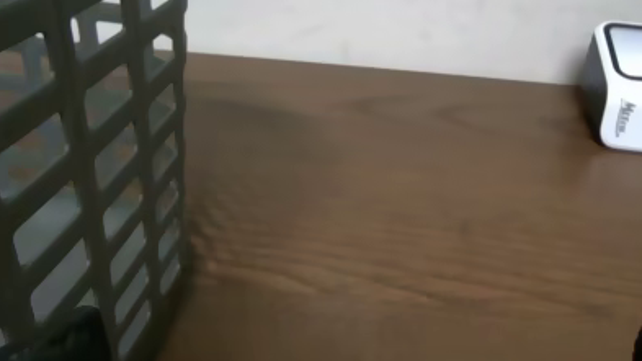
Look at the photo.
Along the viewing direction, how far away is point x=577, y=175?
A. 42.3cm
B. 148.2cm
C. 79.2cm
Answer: A.
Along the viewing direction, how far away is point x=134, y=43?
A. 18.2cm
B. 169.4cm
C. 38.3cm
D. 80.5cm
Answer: A.
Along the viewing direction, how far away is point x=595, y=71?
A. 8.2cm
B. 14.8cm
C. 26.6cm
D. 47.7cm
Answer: D.
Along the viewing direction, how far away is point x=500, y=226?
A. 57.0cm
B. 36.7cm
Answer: B.
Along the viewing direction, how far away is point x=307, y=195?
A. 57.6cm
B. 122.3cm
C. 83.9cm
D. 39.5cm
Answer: D.
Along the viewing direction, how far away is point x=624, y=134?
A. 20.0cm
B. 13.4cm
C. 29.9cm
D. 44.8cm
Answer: D.
